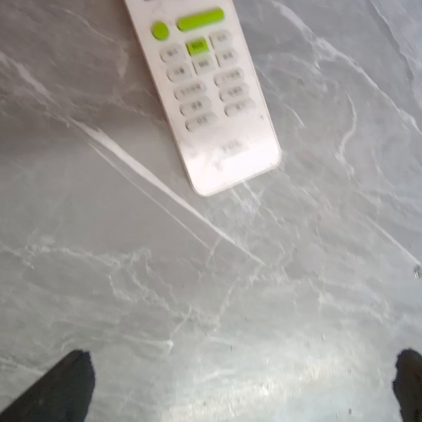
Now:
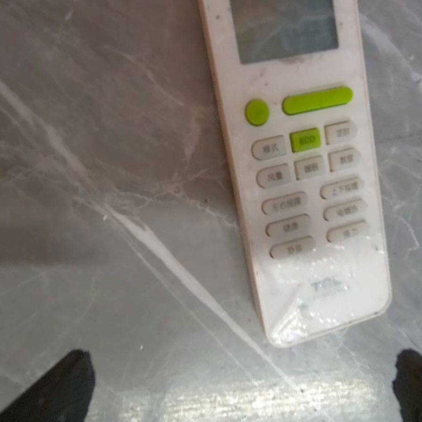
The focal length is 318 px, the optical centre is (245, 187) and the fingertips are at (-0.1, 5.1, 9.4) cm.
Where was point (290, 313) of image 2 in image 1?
[208, 169]
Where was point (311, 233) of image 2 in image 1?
[213, 110]
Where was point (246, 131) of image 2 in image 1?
[154, 44]
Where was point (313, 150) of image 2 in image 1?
[203, 53]
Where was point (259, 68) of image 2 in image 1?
[156, 1]
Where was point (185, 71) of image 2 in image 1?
[110, 16]
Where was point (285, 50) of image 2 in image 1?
out of view
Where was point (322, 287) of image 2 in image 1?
[229, 149]
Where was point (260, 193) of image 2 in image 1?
[171, 85]
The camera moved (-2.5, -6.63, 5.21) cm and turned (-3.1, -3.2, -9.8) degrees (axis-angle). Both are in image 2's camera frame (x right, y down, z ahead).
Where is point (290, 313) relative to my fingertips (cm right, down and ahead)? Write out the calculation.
Match in image 1: (208, 169)
Lens distortion: small
With the camera's turn undone = (208, 169) rotated by (3.1, 3.2, 9.8) degrees = (231, 147)
Shift in y = 147 - 313 = -166 px
Pixels from centre = 147 - 187 = -40 px
Depth = (focal length × move down - pixels from centre × move ahead) / shift = (318 × (-6.63) - (-40) × 5.21) / (-166) = (-2108.34 - (-208.4)) / (-166) = -1899.94 / (-166) = 11.4 cm
Right of the camera ≈ 1.6 cm
Down from the camera ≈ 4.2 cm
Offset = (right, down, depth) - fingertips = (1.6, 4.2, 11.4) - (-0.1, 5.1, 9.4) = (1.7, -0.9, 2.0) cm
Between the fingers? no
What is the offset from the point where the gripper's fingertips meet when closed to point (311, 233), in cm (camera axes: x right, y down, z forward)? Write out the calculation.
Match in image 1: (213, 110)
Lens distortion: small
With the camera's turn undone = (213, 110) rotated by (3.1, 3.2, 9.8) degrees = (246, 89)
Shift in y = 89 - 233 = -144 px
Pixels from centre = 89 - 187 = -98 px
Depth = (focal length × move down - pixels from centre × move ahead) / shift = (318 × (-6.63) - (-98) × 5.21) / (-144) = (-2108.34 - (-510.58)) / (-144) = -1597.76 / (-144) = 11.1 cm
Right of the camera = (x - centre x) × depth / focal length = (311 - 245) × 11.1 / 318 = 2.3 cm
Down from the camera = (y - centre y) × depth / focal length = (233 - 187) × 11.1 / 318 = 1.6 cm
Offset = (right, down, depth) - fingertips = (2.3, 1.6, 11.1) - (-0.1, 5.1, 9.4) = (2.4, -3.5, 1.7) cm
Between the fingers? no
